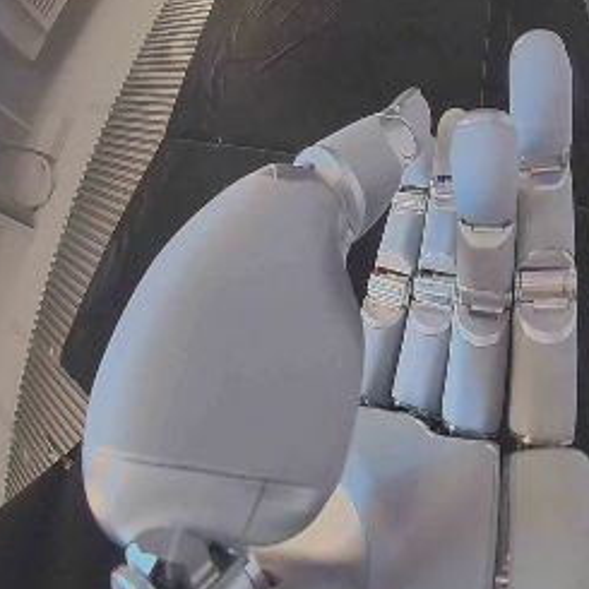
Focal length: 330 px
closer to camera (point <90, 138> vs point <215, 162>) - point <215, 162>
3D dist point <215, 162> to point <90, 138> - 796 mm
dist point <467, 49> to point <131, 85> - 1365 mm
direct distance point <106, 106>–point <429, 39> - 1374 mm
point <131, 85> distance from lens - 1248 mm
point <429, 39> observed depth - 735 mm
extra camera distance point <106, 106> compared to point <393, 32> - 490 mm
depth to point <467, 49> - 688 mm
